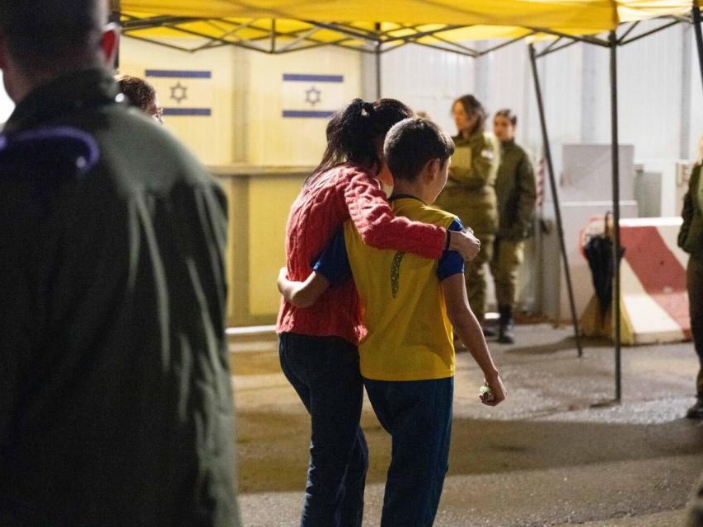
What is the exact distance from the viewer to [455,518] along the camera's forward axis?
15.9 feet

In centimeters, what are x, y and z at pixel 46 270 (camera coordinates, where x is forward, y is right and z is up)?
(167, -47, -1)

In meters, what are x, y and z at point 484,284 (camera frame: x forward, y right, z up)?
(9.24, 1.14, -0.18)

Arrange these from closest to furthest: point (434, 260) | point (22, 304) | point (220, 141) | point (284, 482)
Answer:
point (22, 304)
point (434, 260)
point (284, 482)
point (220, 141)

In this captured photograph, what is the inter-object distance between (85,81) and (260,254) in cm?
832

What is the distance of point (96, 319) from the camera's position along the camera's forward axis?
1.70m

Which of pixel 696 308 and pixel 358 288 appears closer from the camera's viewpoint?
pixel 358 288

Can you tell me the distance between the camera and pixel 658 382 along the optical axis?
7.78 m

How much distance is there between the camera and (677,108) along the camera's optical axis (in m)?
12.4

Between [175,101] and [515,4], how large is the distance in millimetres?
4462

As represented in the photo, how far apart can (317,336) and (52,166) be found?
69.2 inches

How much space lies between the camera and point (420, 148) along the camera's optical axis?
3.30m

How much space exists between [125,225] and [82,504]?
0.45 m

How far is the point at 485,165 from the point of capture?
29.4 feet

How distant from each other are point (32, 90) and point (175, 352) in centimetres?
50

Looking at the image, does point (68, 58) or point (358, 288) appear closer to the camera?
point (68, 58)

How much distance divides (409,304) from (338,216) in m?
0.38

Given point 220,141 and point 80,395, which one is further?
point 220,141

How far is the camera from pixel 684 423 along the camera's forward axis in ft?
21.5

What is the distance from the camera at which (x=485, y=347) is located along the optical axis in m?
3.32

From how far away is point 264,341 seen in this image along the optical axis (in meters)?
9.72

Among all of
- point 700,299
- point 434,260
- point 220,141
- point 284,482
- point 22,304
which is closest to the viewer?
point 22,304

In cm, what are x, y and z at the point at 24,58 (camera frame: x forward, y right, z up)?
(181, -55, 34)
